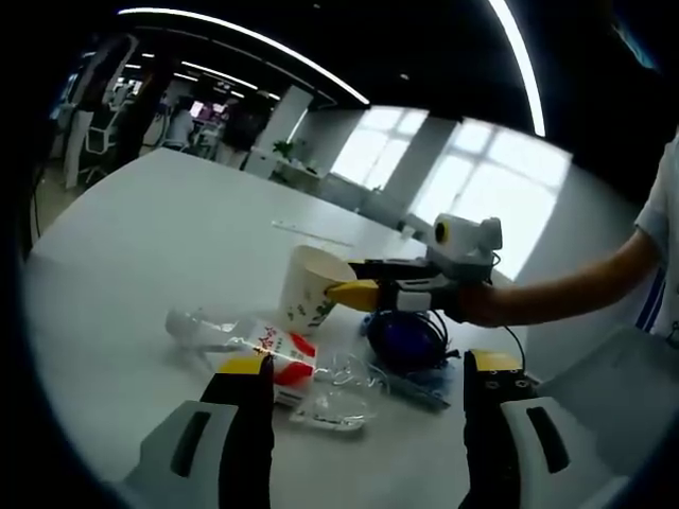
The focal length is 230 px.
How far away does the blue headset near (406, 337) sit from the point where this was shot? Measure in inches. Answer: 11.1
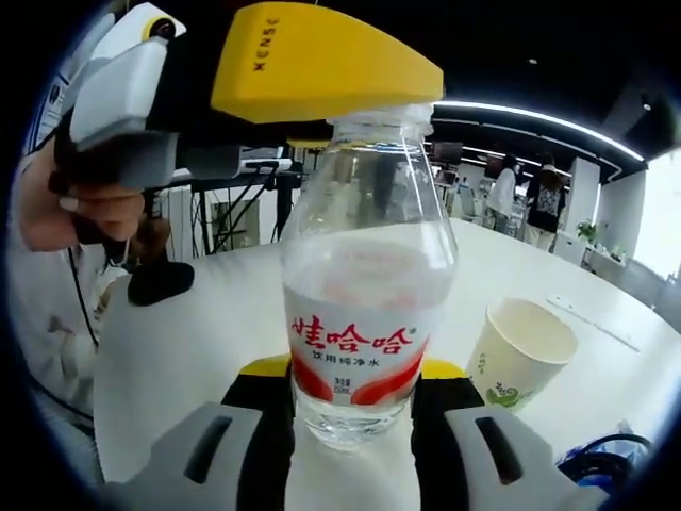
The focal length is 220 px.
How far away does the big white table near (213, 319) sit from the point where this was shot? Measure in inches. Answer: 7.4
